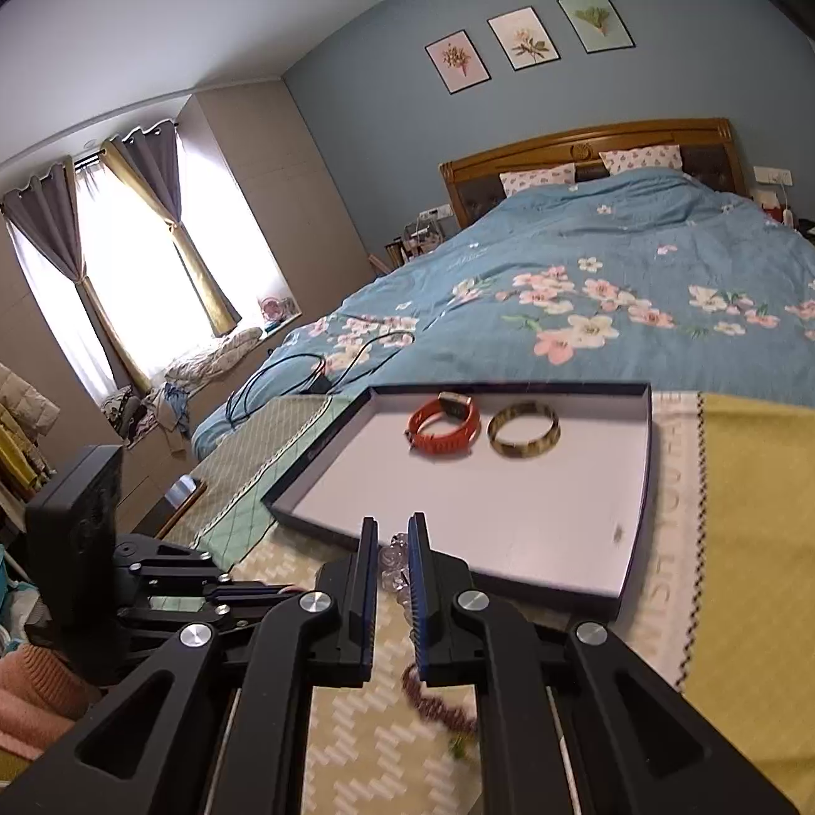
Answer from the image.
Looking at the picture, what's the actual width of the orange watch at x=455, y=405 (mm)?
67 millimeters.
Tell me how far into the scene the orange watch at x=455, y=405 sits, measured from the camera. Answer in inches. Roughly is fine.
14 inches.
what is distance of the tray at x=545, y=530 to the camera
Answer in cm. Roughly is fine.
23 centimeters.
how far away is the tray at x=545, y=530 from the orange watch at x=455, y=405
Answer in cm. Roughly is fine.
16 centimeters.
